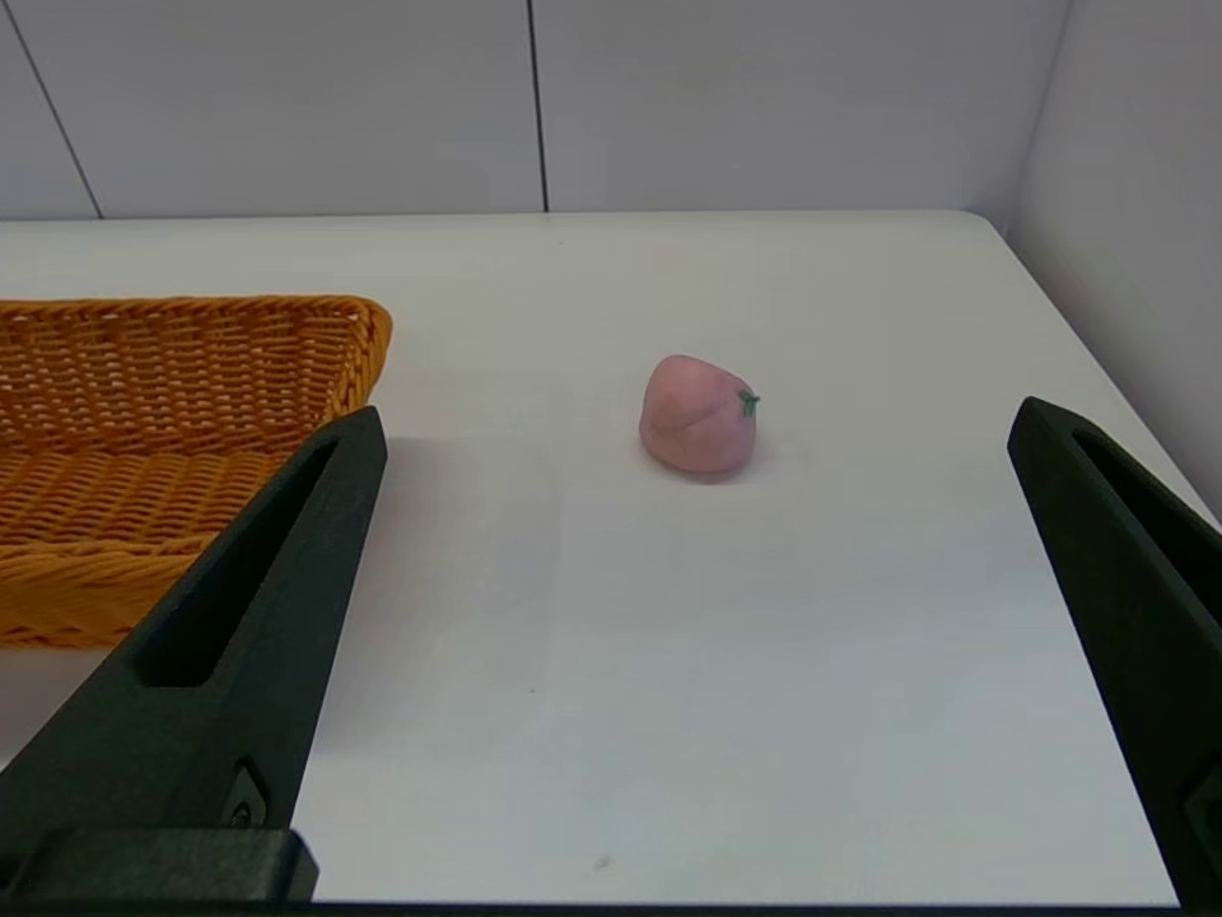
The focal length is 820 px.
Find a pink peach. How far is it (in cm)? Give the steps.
Location: (700, 417)
Endpoints: (643, 407), (757, 428)
Apparent size = √((757 − 643)² + (428 − 407)²) = 116 px
Physical size ≈ 5.4 cm
Depth = focal length × physical size / apparent size = 820 × 5.4 / 116 = 38.2 cm
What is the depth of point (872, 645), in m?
0.32
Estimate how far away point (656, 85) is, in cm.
59.2
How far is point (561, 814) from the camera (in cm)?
26.6
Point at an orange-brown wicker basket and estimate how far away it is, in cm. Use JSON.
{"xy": [70, 446], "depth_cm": 42.0}
